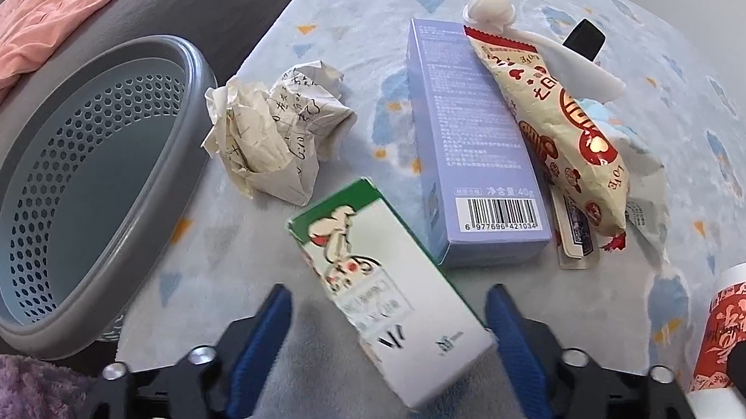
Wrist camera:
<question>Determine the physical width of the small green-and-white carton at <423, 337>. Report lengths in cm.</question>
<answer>Approximately 3.4 centimetres</answer>
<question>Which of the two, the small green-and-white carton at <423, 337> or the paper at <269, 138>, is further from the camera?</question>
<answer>The paper</answer>
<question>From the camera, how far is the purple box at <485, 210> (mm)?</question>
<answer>Approximately 118 millimetres</answer>
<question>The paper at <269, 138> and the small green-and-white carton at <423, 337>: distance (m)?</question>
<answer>Approximately 0.096 metres</answer>
